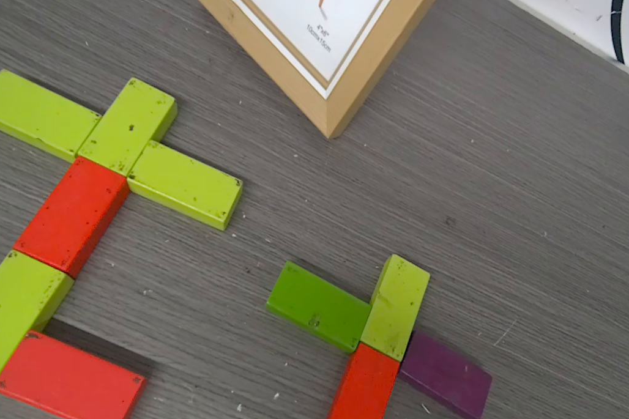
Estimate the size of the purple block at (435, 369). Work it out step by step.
Physical size ~ 5.8 cm
Opposite edges: (406, 351), (486, 401)
Size in the image = sqrt((486 - 406)**2 + (401 - 351)**2) = 94 px
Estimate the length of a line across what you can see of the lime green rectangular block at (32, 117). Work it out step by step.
Physical size ~ 3.3 cm
Opposite edges: (21, 140), (46, 89)
Size in the image = sqrt((46 - 21)**2 + (140 - 89)**2) = 57 px
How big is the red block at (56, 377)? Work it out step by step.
Physical size ~ 6.1 cm
Opposite edges: (10, 359), (132, 408)
Size in the image = sqrt((132 - 10)**2 + (408 - 359)**2) = 131 px
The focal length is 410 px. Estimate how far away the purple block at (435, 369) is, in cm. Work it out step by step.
Distance from the camera = focal length * physical size / size in the image = 410 * 5.8 / 94 = 25.3 cm
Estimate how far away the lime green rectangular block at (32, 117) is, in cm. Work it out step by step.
Distance from the camera = focal length * physical size / size in the image = 410 * 3.3 / 57 = 23.7 cm
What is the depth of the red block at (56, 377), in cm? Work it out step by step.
Distance from the camera = focal length * physical size / size in the image = 410 * 6.1 / 131 = 19.1 cm
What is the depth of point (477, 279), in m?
0.296
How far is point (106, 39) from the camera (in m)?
0.285
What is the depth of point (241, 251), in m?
0.259
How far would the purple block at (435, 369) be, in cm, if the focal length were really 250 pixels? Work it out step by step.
Distance from the camera = focal length * physical size / size in the image = 250 * 5.8 / 94 = 15.4 cm
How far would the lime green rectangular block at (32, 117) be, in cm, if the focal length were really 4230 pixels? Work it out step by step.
Distance from the camera = focal length * physical size / size in the image = 4230 * 3.3 / 57 = 244.9 cm
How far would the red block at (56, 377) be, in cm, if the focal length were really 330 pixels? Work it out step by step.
Distance from the camera = focal length * physical size / size in the image = 330 * 6.1 / 131 = 15.4 cm
